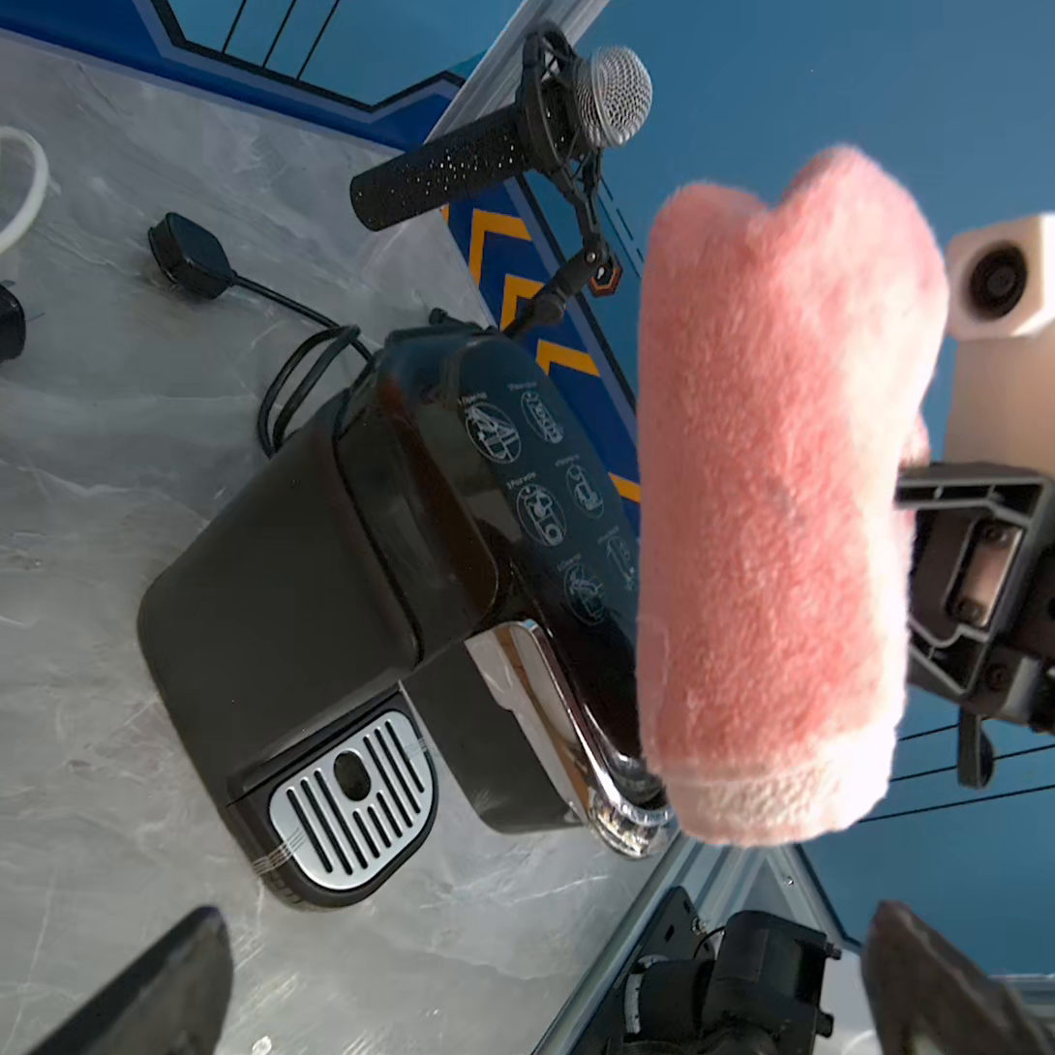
Is the width of the fluffy pink cloth above 90 millimetres?
A: Yes
B: No
B: No
Can you see whether the fluffy pink cloth or the black coffee machine is farther from the camera?
A: the black coffee machine
B: the fluffy pink cloth
A: the black coffee machine
